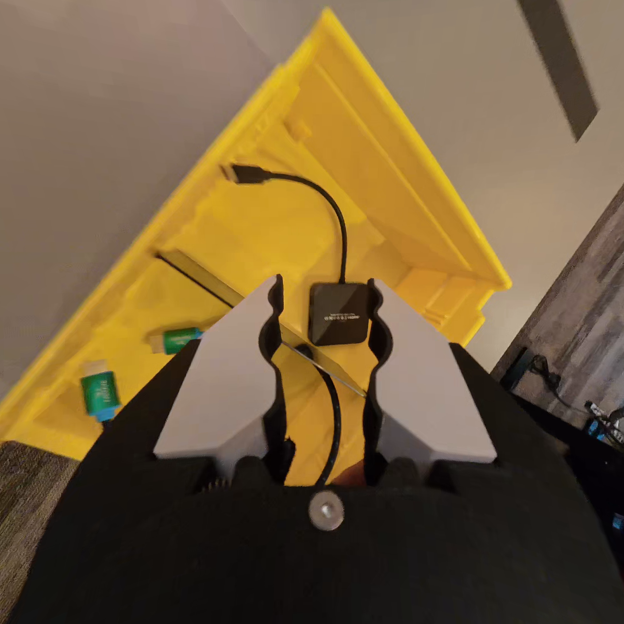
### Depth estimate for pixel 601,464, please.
That's 1.068 metres.

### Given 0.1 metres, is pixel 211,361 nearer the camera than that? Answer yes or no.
Yes

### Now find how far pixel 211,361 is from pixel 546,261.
Straight line: 0.461 metres.

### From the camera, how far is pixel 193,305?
Around 0.248 metres.

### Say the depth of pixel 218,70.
About 0.216 metres.

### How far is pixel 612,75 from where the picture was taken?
Depth: 0.333 metres.

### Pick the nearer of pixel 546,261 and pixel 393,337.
Pixel 393,337 is closer to the camera.

